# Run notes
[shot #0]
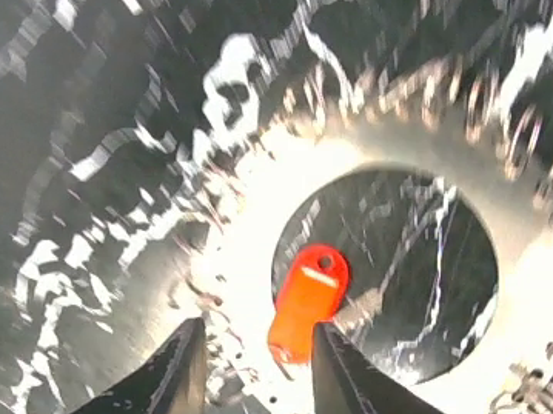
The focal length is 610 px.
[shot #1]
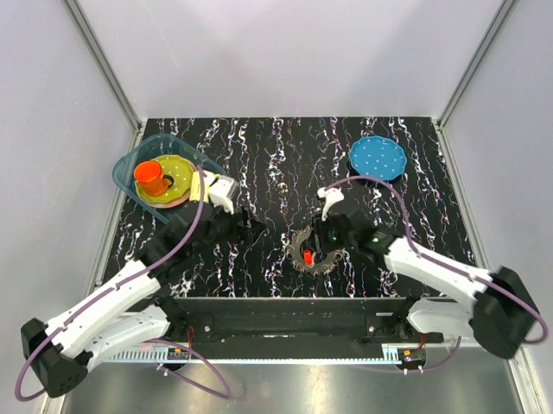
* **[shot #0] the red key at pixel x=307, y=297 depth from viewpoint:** 23.5 centimetres.
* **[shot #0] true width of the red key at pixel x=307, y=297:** 2.4 centimetres.
